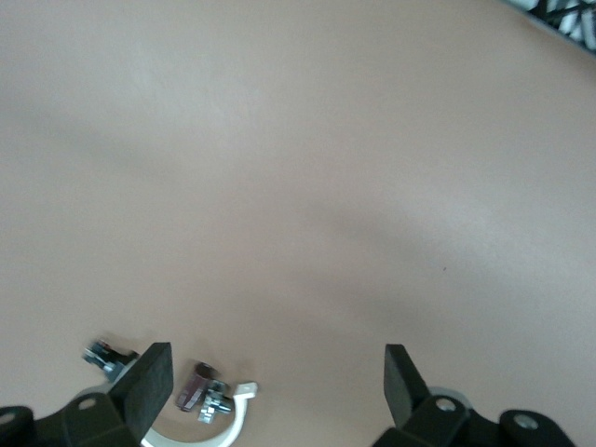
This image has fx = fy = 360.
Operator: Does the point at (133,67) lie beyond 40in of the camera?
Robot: No
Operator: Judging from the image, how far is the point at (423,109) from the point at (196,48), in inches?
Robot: 11.1in
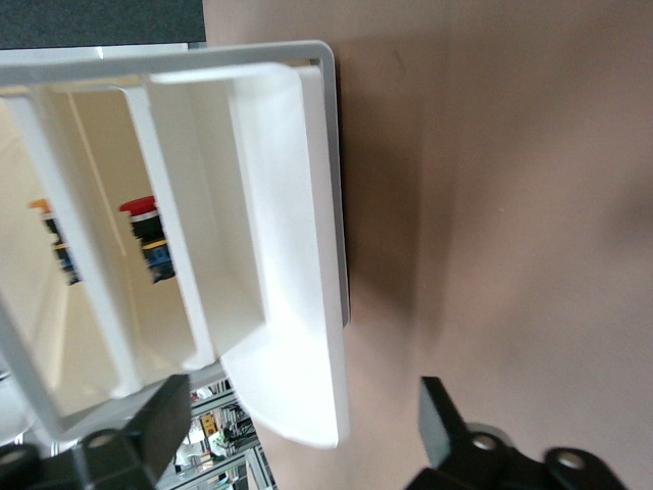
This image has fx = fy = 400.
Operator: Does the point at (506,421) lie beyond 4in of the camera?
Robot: Yes
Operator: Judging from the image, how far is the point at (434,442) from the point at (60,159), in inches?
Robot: 10.6in
